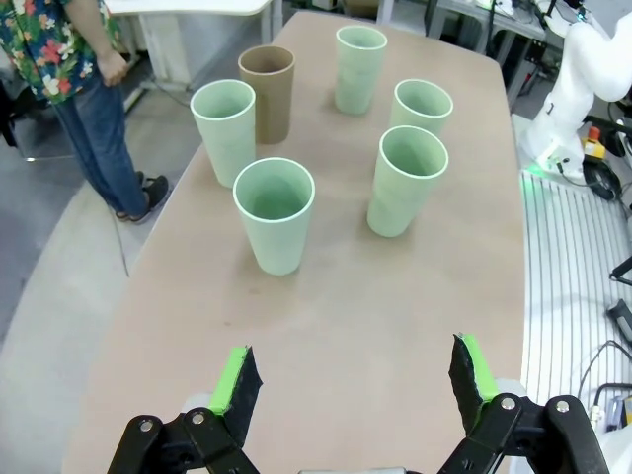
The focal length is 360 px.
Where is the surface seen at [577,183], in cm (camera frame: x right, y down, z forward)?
(74.5, -17.5, 82.9)

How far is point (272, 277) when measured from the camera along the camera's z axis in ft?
1.642

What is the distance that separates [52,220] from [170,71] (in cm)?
119.6

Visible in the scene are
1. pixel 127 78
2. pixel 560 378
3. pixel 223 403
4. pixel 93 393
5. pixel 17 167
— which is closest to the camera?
pixel 223 403

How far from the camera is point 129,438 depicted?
0.079 metres

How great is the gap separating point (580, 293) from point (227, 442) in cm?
87.3

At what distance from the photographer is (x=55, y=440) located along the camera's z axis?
1.064 m

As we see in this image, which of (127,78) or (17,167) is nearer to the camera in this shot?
(17,167)

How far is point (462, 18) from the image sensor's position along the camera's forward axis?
2051mm

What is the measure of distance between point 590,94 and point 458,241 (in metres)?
0.571

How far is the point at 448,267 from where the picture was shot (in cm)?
52.8

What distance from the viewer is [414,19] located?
1.998 metres

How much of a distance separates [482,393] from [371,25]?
1.049 metres

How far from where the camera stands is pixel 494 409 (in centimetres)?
8.3

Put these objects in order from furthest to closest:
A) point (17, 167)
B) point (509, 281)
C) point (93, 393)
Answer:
point (17, 167) → point (509, 281) → point (93, 393)

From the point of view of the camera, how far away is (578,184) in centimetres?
83.0

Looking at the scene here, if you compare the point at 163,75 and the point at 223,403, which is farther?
the point at 163,75

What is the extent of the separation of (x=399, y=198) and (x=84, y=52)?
98.6 cm

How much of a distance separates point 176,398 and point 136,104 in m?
2.186

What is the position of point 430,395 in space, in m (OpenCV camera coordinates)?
(0.150, 0.202, 0.434)

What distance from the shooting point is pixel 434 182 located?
414 millimetres

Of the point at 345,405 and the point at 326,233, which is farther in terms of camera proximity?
the point at 326,233

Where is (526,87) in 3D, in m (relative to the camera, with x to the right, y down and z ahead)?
(1.618, -1.214, 2.256)
